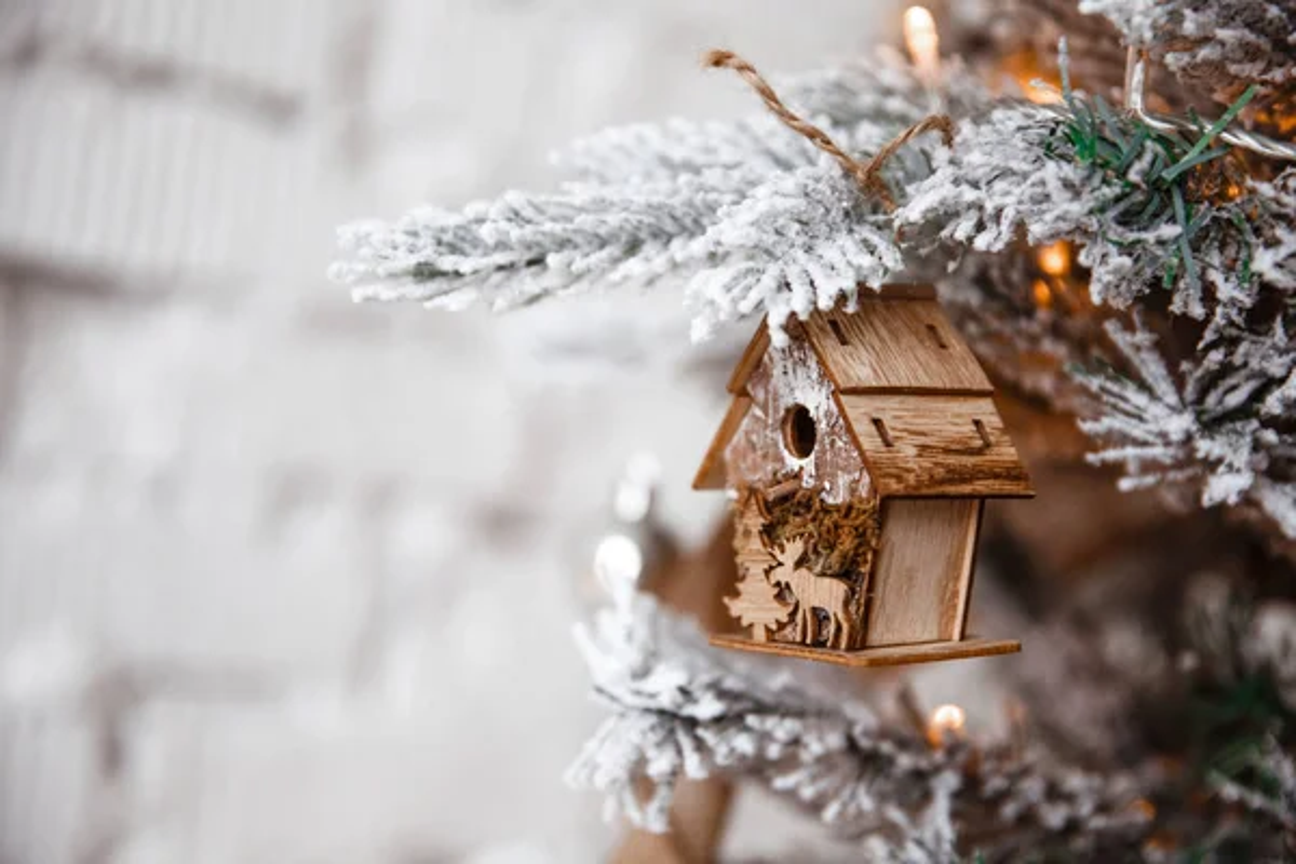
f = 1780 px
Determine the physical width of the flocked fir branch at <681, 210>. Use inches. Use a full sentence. The span of the flocked fir branch at <681, 210> from edge to edge is 2.0 in.
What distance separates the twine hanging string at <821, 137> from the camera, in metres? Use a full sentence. The twine hanging string at <821, 137> is at a depth of 0.420 m.
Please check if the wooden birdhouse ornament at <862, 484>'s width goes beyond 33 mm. Yes
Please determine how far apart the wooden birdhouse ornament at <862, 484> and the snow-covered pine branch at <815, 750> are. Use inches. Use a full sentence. The wooden birdhouse ornament at <862, 484> and the snow-covered pine branch at <815, 750> sit about 3.4 in from each other.
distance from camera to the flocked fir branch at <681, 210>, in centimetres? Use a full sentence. From where the picture was taken, the flocked fir branch at <681, 210> is about 43.0 cm away.
